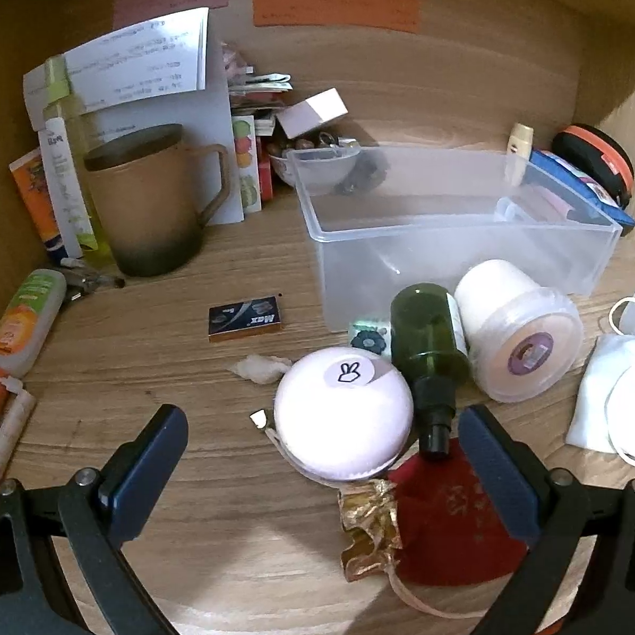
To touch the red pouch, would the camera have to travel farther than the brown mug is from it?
No.
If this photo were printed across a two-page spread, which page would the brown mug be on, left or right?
Left.
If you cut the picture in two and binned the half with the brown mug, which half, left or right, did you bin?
Left.
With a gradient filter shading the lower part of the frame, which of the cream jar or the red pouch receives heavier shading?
The red pouch.
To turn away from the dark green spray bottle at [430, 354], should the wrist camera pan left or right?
Left.
